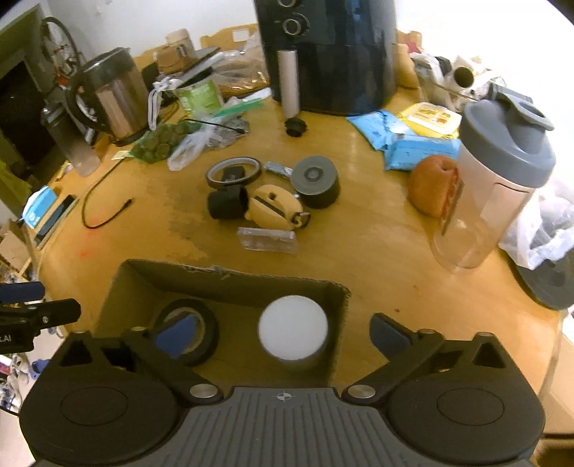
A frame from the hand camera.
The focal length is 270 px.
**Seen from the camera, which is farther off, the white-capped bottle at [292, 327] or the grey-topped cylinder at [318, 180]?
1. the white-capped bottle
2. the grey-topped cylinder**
2. the grey-topped cylinder

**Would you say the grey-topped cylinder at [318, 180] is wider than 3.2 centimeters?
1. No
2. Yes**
2. Yes

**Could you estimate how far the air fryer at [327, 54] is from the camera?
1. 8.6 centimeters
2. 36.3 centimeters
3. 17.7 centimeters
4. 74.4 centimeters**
2. 36.3 centimeters

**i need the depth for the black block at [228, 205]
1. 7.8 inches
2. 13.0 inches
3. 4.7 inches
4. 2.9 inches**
2. 13.0 inches

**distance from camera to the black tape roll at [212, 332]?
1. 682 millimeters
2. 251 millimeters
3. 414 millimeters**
2. 251 millimeters

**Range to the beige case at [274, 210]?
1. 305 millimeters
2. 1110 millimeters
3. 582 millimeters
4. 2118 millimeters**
1. 305 millimeters

